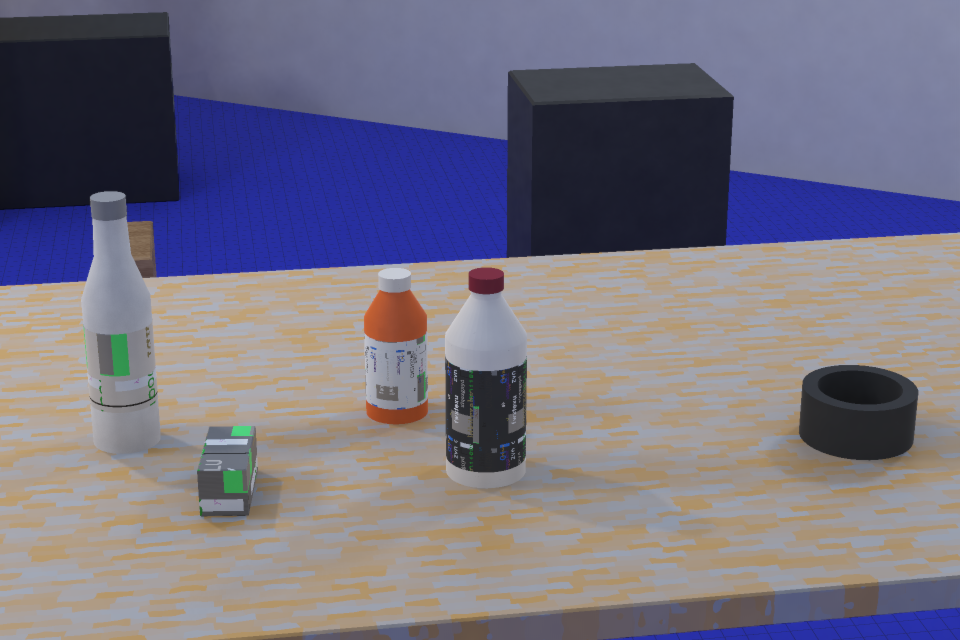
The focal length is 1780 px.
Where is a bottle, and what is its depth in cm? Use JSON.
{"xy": [486, 387], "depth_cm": 149.1}
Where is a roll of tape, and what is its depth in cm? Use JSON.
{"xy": [858, 422], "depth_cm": 156.5}
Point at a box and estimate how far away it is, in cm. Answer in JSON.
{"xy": [227, 471], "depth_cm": 146.3}
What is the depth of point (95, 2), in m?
5.372
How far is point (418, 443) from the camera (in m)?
1.609
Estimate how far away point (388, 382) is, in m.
1.631
